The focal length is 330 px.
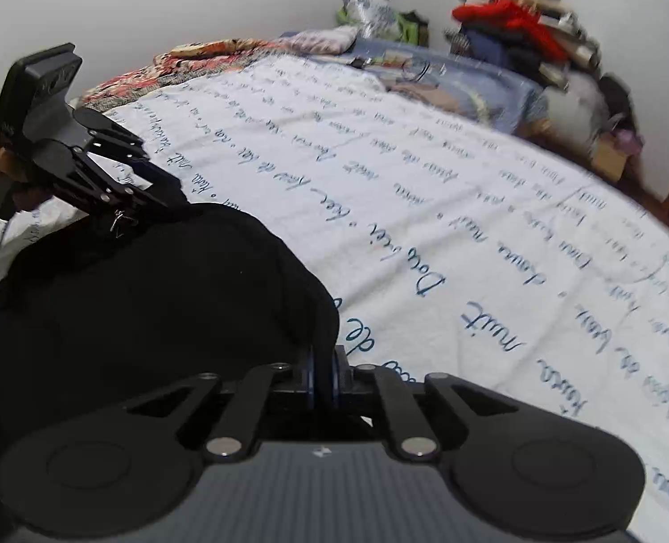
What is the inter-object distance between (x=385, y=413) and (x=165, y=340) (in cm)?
13.8

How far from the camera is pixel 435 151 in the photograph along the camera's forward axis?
0.354 metres

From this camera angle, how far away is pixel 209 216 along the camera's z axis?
0.219 m

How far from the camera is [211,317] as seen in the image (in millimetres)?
167

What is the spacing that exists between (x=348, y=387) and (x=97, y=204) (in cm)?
22.6

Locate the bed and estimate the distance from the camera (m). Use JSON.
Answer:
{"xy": [465, 189], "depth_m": 0.297}

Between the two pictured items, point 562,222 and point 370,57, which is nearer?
point 562,222

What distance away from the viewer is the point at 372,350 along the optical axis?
0.586 ft

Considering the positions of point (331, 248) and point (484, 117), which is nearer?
point (331, 248)

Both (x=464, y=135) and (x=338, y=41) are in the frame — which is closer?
(x=464, y=135)

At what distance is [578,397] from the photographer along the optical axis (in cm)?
14.7

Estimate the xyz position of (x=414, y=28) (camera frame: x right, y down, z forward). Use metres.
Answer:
(0.649, -1.929, 2.041)

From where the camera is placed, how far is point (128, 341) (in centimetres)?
15.7

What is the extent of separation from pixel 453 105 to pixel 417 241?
0.602 meters

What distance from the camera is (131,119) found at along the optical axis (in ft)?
1.630

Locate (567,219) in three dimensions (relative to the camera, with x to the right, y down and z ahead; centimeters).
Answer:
(23.6, -5.3, 27.2)

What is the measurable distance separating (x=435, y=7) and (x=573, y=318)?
9.560 ft

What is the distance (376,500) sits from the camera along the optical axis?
44 millimetres
